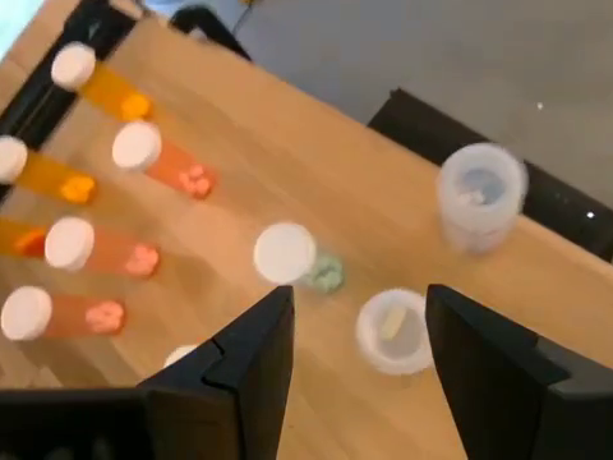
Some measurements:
### The spot at (35, 359): less than 20 centimetres from camera?
Options: Yes | No
No

### The spot at (317, 438): less than 50 centimetres from camera?
Options: No | Yes
Yes

### The spot at (336, 304): less than 10 centimetres from camera?
Options: Yes | No
No

### The spot at (423, 196): less than 40 centimetres from camera?
Options: No | Yes
Yes

